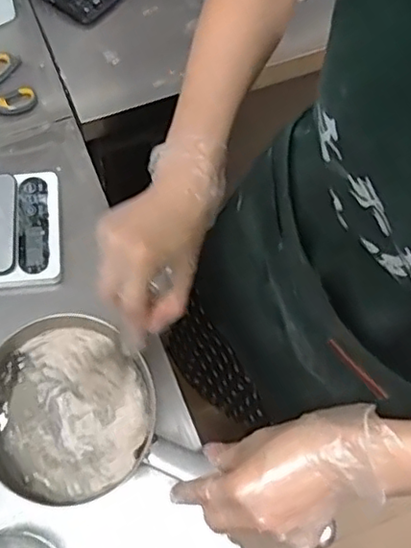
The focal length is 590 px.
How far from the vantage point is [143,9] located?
2.635 feet

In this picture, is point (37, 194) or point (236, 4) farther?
point (37, 194)

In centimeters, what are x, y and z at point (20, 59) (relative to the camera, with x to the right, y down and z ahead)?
(-25.0, -28.9, 74.2)

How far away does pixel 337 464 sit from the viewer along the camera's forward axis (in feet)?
1.443

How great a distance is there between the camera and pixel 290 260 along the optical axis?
1.813 feet

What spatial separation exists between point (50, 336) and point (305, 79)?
537 millimetres

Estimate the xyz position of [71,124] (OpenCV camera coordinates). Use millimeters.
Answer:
(-170, -190, 714)

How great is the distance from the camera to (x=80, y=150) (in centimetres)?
70.2

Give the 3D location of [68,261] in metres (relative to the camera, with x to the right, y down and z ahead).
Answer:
(-0.156, -0.015, 0.656)

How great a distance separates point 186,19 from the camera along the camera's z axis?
812 millimetres

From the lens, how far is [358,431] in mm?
435

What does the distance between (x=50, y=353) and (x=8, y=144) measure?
285 millimetres

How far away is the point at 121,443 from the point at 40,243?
0.229 meters

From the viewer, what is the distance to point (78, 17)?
0.775 meters

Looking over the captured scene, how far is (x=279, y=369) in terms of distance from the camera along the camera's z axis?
2.827ft

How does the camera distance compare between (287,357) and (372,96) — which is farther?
(287,357)

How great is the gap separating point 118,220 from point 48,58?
405 millimetres

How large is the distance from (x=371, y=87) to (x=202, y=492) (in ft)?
1.058

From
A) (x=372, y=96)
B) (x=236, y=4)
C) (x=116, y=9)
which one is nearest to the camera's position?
(x=372, y=96)

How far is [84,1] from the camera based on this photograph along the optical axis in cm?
78.0

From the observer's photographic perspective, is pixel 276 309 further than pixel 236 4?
Yes

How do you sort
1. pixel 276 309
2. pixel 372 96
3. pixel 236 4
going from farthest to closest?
pixel 276 309 → pixel 236 4 → pixel 372 96

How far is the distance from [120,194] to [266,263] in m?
0.386
